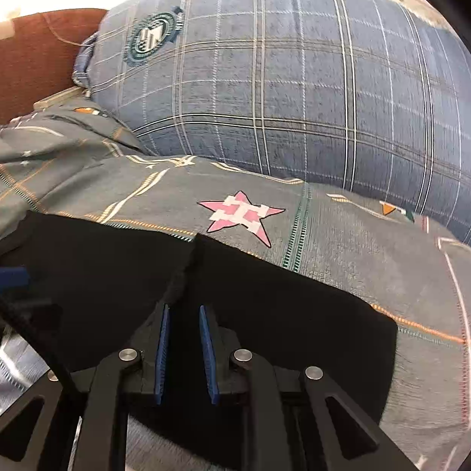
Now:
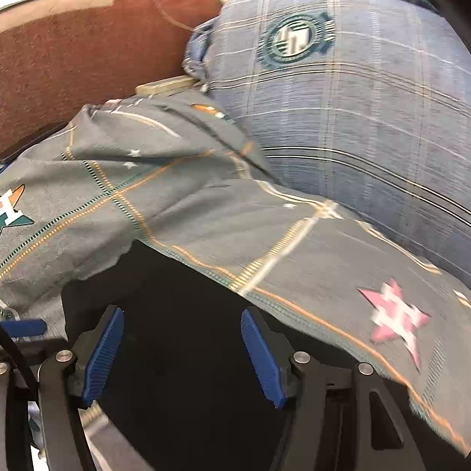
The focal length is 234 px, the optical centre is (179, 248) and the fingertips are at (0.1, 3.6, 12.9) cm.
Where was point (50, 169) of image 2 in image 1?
out of view
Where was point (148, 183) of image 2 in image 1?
[39, 174]
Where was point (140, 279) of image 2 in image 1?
[29, 230]
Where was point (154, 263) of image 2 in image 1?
[39, 220]
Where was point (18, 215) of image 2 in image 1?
out of view
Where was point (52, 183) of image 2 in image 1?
out of view
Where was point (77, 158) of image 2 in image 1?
out of view
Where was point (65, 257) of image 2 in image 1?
out of view
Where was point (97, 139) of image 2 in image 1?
[1, 149]
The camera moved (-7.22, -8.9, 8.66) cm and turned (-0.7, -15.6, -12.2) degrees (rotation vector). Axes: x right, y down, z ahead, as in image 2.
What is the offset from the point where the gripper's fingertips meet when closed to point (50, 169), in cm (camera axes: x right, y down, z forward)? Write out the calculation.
Match in image 1: out of view, so can't triangulate
Depth by eye ≈ 26.4 cm
Right of the camera ≈ -17.2 cm
Down from the camera ≈ -10.5 cm
Offset = (right, down, depth) - fingertips = (-17.2, -10.5, 26.4) - (0.1, 3.6, 12.9) = (-17.3, -14.1, 13.5) cm
Is that point where the fingertips would close? no
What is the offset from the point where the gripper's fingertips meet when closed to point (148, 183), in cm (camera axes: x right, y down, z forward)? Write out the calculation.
Match in image 1: (39, 174)
Lens distortion: too large to triangulate
Depth by eye ≈ 31.2 cm
Right of the camera ≈ -4.4 cm
Down from the camera ≈ -9.0 cm
Offset = (right, down, depth) - fingertips = (-4.4, -9.0, 31.2) - (0.1, 3.6, 12.9) = (-4.5, -12.6, 18.3) cm
Is that point where the fingertips would close? no
